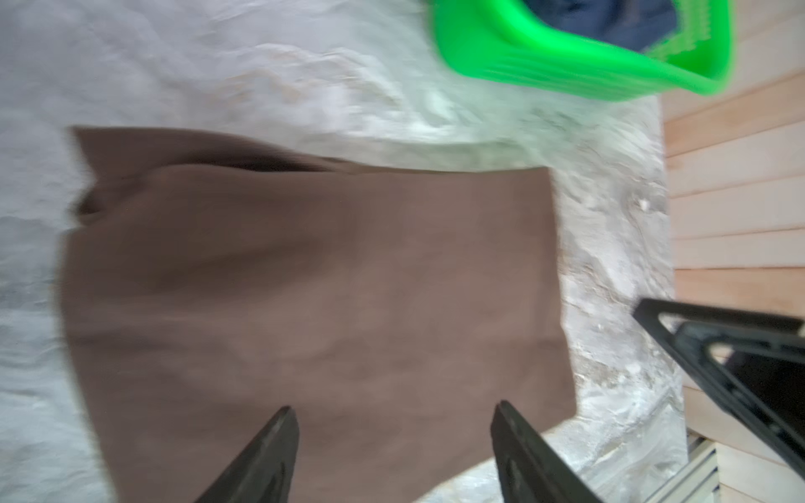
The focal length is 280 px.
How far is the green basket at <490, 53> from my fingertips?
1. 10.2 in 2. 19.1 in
1
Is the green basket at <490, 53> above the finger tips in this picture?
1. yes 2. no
1
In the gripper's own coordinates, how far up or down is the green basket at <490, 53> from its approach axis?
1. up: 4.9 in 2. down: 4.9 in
1
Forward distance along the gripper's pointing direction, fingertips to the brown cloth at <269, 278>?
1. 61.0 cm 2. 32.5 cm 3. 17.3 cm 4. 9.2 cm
4
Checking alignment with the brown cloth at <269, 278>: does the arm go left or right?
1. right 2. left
2
